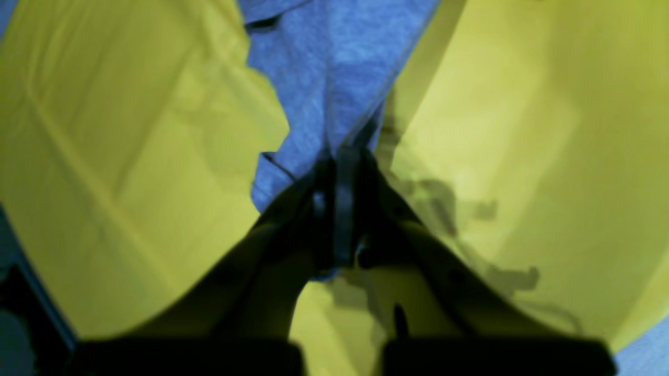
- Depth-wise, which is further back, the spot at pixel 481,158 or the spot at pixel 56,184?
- The spot at pixel 56,184.
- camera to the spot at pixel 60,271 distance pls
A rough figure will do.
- 0.36 meters.
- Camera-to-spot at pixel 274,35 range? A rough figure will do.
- 0.21 meters.
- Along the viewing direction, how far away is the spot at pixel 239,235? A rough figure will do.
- 0.26 meters.
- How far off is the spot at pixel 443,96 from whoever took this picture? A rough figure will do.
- 0.19 meters.
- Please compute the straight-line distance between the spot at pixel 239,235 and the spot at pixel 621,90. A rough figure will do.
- 0.29 meters.
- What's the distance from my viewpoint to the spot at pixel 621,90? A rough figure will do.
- 0.16 meters.
